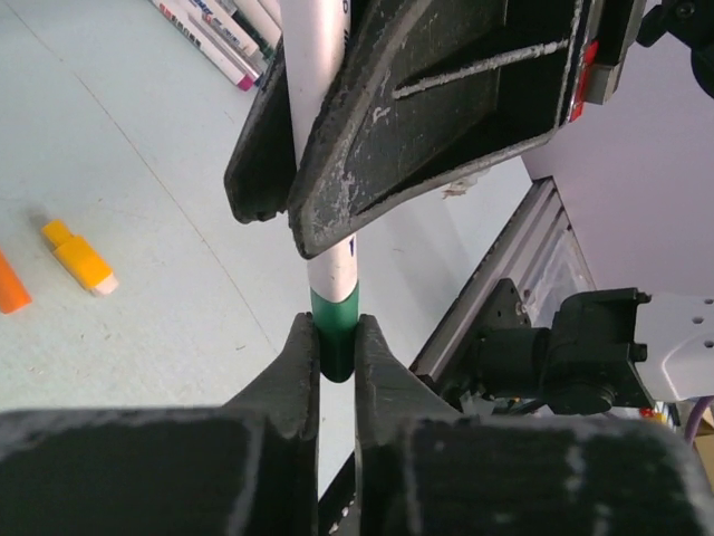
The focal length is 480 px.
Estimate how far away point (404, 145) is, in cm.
10.4
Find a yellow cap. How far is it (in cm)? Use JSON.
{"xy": [77, 256], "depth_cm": 22.2}
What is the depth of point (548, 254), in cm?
60.3
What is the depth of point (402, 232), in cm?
41.0
